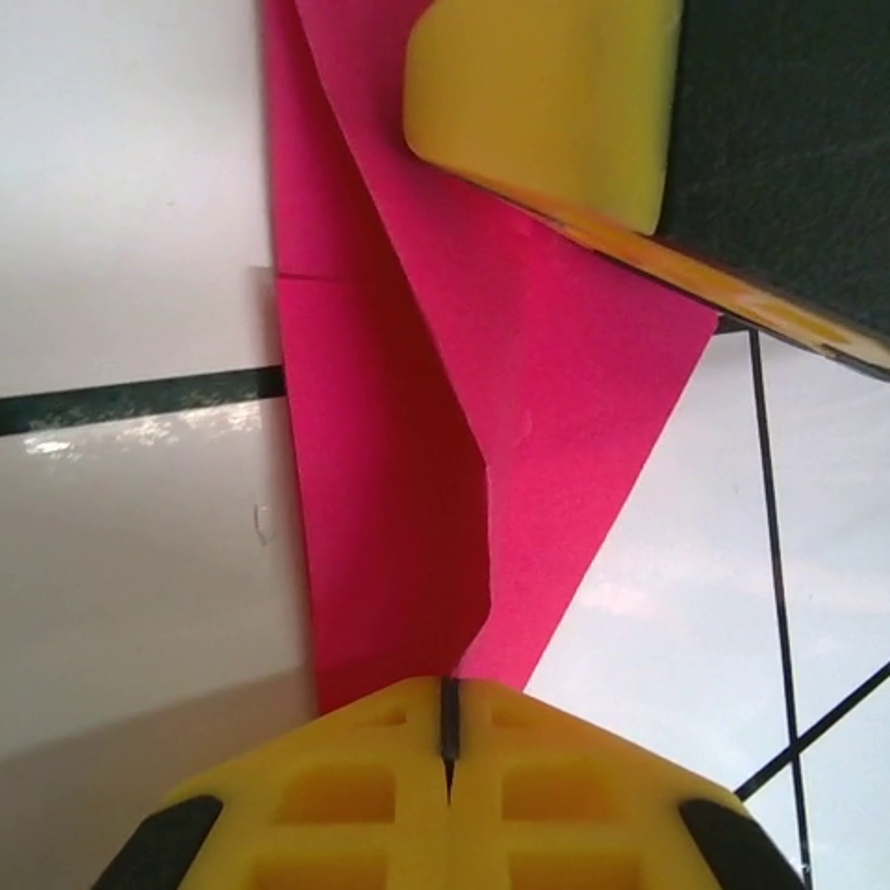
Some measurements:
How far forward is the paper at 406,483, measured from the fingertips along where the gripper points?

0.020 m

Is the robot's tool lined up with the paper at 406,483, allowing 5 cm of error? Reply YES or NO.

YES

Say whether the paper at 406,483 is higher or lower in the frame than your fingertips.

higher

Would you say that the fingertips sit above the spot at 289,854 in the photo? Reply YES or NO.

YES

